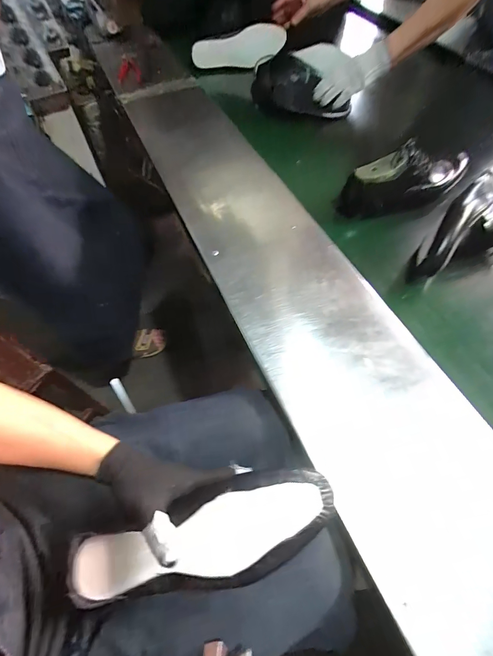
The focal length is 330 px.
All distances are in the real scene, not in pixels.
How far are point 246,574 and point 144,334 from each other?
1.013 m

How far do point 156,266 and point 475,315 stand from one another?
93.6 cm

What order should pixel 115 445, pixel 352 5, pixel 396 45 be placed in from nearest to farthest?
pixel 115 445 < pixel 396 45 < pixel 352 5

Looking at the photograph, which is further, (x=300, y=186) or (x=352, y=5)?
(x=352, y=5)

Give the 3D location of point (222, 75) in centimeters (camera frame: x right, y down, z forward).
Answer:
(-7.7, -79.7, 103.3)

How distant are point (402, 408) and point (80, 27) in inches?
61.84

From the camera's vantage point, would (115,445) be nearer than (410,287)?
Yes

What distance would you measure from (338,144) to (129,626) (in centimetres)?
106.9

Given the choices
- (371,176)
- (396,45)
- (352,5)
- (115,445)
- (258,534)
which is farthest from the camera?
(352,5)

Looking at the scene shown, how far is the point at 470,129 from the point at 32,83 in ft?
4.803

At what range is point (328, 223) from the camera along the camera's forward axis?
70.4 centimetres

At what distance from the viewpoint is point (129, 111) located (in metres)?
0.923

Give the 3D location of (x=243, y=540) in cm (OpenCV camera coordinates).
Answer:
(-0.4, 21.8, 33.6)

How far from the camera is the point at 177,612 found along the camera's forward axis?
1.109ft

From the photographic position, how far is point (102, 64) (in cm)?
119.3

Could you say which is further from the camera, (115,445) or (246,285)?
(246,285)

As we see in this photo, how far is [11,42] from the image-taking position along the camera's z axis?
34.40 inches

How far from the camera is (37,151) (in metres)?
0.617

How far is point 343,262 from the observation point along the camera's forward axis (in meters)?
0.572

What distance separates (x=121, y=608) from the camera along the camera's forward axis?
13.35 inches

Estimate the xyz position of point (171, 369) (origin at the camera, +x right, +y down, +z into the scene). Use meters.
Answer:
(-0.300, 0.166, 1.305)

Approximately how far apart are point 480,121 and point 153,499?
1.549 metres

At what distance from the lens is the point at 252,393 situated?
471mm
